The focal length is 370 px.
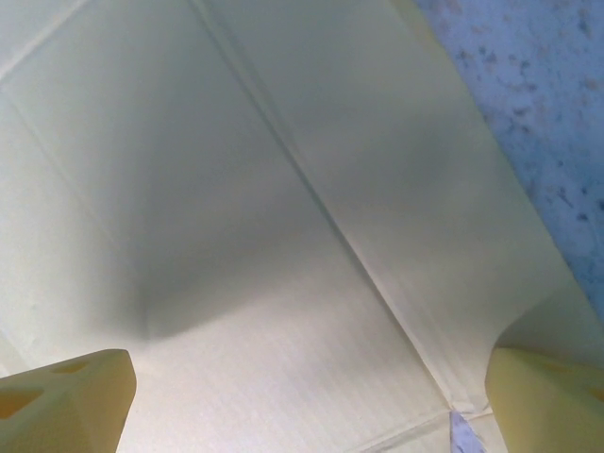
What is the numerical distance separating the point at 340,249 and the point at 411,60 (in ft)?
0.16

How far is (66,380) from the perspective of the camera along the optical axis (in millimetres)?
73

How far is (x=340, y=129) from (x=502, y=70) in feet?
0.12

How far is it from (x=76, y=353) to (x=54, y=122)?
0.08 metres

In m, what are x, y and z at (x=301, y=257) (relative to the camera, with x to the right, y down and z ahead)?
(-0.001, 0.007, 0.102)

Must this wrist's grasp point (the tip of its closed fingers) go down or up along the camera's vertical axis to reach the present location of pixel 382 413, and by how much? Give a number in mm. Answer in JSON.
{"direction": "down", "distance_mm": 18}

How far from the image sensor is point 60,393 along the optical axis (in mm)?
68

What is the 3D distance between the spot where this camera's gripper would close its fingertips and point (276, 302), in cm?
2.2

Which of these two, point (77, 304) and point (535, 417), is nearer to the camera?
point (535, 417)

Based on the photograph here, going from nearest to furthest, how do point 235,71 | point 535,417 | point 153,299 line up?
point 535,417 < point 235,71 < point 153,299

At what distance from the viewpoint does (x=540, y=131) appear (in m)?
0.08

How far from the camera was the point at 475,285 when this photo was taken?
0.09 meters

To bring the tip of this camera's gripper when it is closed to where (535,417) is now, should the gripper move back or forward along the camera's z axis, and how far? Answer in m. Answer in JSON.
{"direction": "back", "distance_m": 0.018}

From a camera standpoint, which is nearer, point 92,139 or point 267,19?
point 267,19

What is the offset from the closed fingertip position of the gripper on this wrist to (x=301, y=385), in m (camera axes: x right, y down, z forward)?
(-0.002, 0.012, 0.018)

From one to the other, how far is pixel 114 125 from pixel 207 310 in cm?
6.2

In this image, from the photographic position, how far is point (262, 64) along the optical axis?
93mm

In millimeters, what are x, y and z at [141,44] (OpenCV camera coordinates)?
(-45, -51, 101)

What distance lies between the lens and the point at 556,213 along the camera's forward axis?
3.26 inches

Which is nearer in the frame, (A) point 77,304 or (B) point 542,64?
(B) point 542,64

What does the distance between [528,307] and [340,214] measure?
0.167ft

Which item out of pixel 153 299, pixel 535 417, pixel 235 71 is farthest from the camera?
pixel 153 299

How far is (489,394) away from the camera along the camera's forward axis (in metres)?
0.09

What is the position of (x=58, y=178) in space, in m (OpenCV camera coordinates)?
(-0.080, -0.017, 0.119)

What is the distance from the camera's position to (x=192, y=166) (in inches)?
4.13

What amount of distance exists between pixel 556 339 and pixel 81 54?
0.15 meters

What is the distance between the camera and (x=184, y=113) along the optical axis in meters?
0.10
